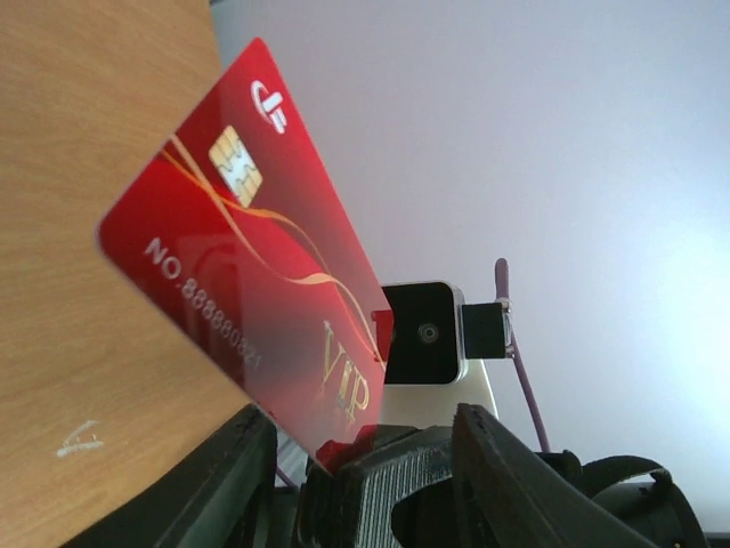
Report the depth value at the spot at (598, 323). Roughly is fine. Tell me briefly.
Answer: Along the camera's viewing axis, the spot at (598, 323) is 0.65 m out.
Report the depth value at the spot at (503, 50). Roughly is fine. Tell me briefly.
Answer: Along the camera's viewing axis, the spot at (503, 50) is 0.66 m out.
Report the depth value at the spot at (92, 161). Roughly is fine. Tell me briefly.
Answer: Along the camera's viewing axis, the spot at (92, 161) is 0.46 m out.
Report the depth value at the spot at (121, 464). Roughly is fine. Tell me briefly.
Answer: Along the camera's viewing axis, the spot at (121, 464) is 0.42 m out.
Report the depth value at the spot at (631, 313). Roughly is fine. Tell me briefly.
Answer: Along the camera's viewing axis, the spot at (631, 313) is 0.64 m out.
Report the depth value at the spot at (627, 74). Roughly is fine. Tell me briefly.
Answer: Along the camera's viewing axis, the spot at (627, 74) is 0.61 m out.
From the camera, how far is the spot at (467, 491)? Roughly is fine. Tell me briefly.
Answer: The camera sees the spot at (467, 491) at a depth of 0.09 m.
